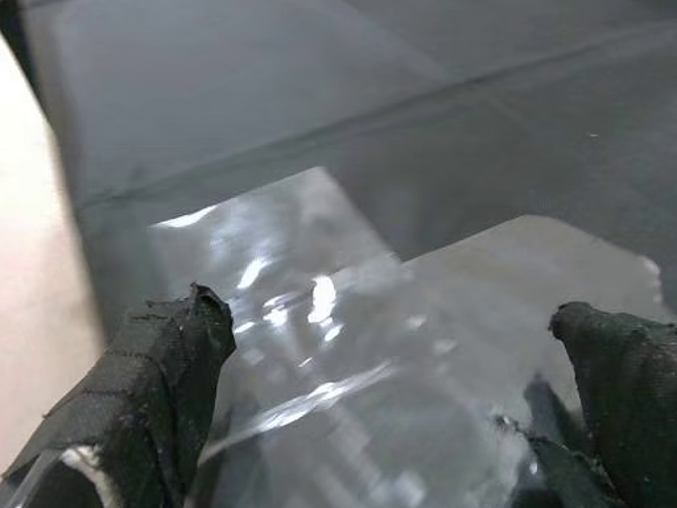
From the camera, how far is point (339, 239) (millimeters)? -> 156 mm
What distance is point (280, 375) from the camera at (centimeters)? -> 12 cm
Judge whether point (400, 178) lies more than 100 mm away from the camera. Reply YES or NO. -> YES
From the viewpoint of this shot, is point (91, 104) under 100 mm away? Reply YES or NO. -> NO
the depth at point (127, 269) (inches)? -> 6 in
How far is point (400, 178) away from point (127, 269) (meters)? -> 0.09 m
